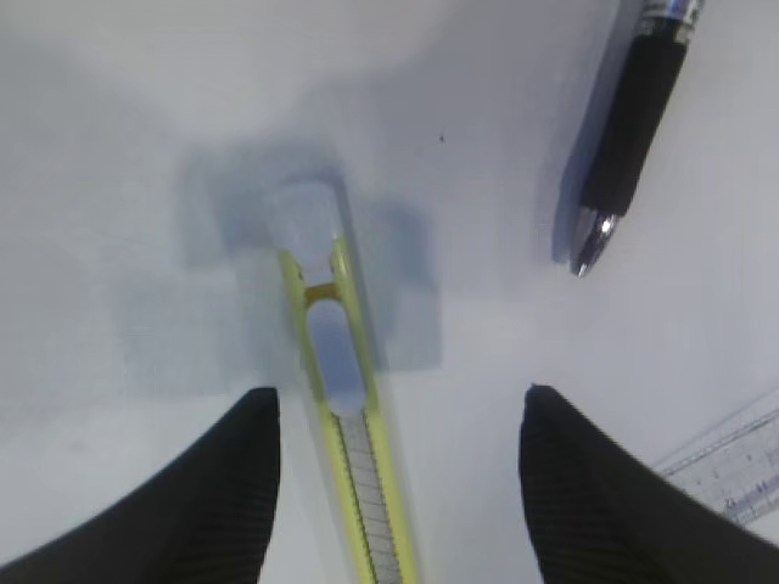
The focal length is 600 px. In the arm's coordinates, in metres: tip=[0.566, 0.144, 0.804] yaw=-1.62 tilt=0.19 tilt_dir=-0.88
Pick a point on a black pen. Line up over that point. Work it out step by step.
Black pen: at (659, 49)
Spot straight below the gripper: (383, 370)
Error right in the image ≈ 0.059 m
Error up in the image ≈ 0.076 m
Image right, in the arm's axes = (cos(yaw), sin(yaw)) = (cos(-1.62), sin(-1.62)) = (-0.049, -0.999)
Image up, in the arm's axes = (-sin(yaw), cos(yaw)) = (0.999, -0.049)
Move = error right * image right + error up * image up = 0.059 * (-0.049, -0.999) + 0.076 * (0.999, -0.049) = (0.073, -0.063) m
Goal = tip + move = (0.566, 0.144) + (0.073, -0.063) = (0.639, 0.081) m
Length of the move = sqrt(0.073^2 + (-0.063)^2) = 0.096 m
Lined up before the move (within 0.02 m)? 0.096 >= 0.02, so no
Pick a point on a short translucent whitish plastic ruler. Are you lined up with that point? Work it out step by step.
Short translucent whitish plastic ruler: at (726, 469)
Spot straight below the gripper: (383, 370)
Error right in the image ≈ 0.098 m
Error up in the image ≈ -0.034 m
Image right, in the arm's axes = (cos(yaw), sin(yaw)) = (cos(-1.62), sin(-1.62)) = (-0.049, -0.999)
Image up, in the arm's axes = (-sin(yaw), cos(yaw)) = (0.999, -0.049)
Move = error right * image right + error up * image up = 0.098 * (-0.049, -0.999) + (-0.034) * (0.999, -0.049) = (-0.039, -0.096) m
Goal = tip + move = (0.566, 0.144) + (-0.039, -0.096) = (0.527, 0.048) m
Length of the move = sqrt((-0.039)^2 + (-0.096)^2) = 0.104 m
Lined up (within 0.02 m)? 0.104 >= 0.02, so no
